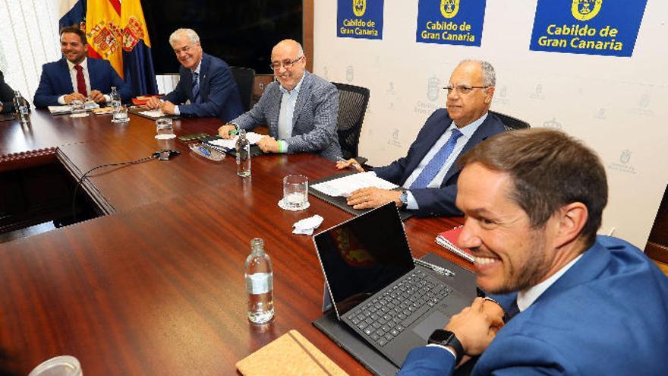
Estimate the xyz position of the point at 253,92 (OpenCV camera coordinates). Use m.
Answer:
(-0.72, -0.85, 3.58)

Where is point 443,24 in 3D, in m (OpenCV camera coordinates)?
(0.92, -1.37, 3.36)

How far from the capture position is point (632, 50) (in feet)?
8.01

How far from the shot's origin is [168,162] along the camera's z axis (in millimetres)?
2018

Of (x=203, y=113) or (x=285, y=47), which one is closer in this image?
(x=285, y=47)

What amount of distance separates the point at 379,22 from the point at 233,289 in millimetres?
3397

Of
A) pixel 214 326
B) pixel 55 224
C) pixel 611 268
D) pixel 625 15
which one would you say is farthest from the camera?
pixel 55 224

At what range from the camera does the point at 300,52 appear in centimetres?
252

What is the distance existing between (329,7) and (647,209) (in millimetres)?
3376

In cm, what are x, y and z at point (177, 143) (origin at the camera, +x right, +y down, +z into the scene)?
(-92, -26, 235)

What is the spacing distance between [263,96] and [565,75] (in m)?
2.10

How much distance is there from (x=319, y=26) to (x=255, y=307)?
13.3ft

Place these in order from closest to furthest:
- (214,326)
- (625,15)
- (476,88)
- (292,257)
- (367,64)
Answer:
1. (214,326)
2. (292,257)
3. (476,88)
4. (625,15)
5. (367,64)

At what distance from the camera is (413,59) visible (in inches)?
143

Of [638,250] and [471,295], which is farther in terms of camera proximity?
[471,295]

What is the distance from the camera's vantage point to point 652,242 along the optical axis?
2734 millimetres

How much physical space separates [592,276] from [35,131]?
3096 mm

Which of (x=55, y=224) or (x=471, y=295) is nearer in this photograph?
(x=471, y=295)

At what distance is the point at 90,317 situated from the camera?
37.2 inches

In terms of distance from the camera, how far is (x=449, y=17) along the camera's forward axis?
3.31 meters

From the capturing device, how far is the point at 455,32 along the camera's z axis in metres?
3.29

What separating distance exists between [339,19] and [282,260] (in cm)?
362

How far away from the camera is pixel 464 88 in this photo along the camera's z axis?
1856mm
